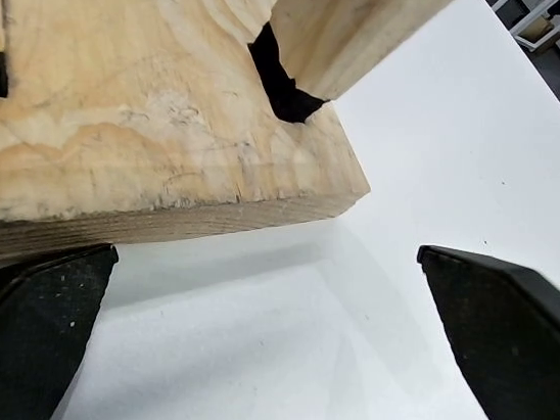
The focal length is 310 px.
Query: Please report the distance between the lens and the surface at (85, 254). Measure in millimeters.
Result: ~82 mm.
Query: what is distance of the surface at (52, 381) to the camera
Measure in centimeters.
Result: ~6.9 cm.
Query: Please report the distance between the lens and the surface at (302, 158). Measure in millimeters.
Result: ~109 mm.
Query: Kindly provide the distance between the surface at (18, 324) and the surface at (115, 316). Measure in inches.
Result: ~1.4 in.
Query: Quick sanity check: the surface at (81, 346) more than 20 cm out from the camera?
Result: No.
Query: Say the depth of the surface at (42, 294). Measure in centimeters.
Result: ~6.5 cm.
